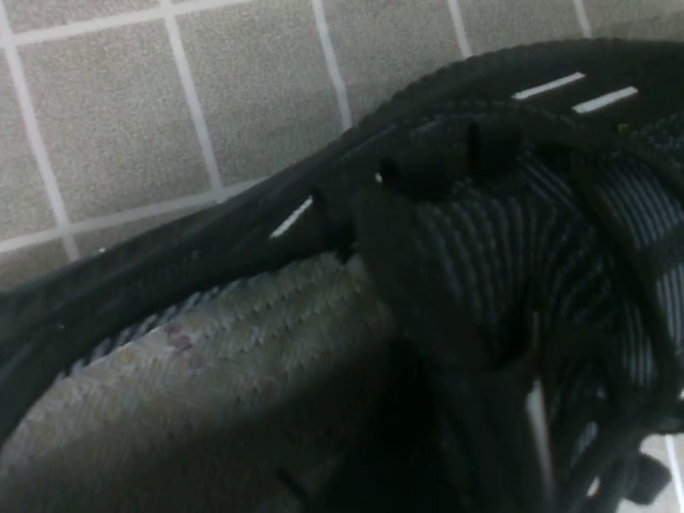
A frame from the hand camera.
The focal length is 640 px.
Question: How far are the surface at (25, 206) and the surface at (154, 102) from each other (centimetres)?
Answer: Around 4.1 cm, point to point.

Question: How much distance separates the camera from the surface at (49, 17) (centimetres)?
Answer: Maybe 15.9 cm.

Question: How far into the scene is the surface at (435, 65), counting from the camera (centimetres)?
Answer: 18.3 cm or so.

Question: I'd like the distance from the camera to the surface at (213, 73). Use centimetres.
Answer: It's 17.0 cm away.

